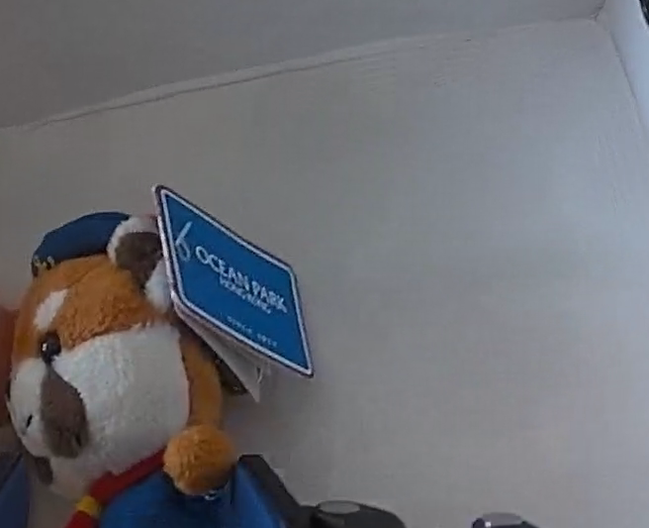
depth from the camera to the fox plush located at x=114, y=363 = 0.159 m
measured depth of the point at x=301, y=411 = 0.213 m
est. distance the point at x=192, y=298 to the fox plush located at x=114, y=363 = 0.023 m
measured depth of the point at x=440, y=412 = 0.206 m
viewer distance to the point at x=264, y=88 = 0.248 m
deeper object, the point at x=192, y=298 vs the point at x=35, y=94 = the point at x=35, y=94
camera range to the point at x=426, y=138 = 0.235 m
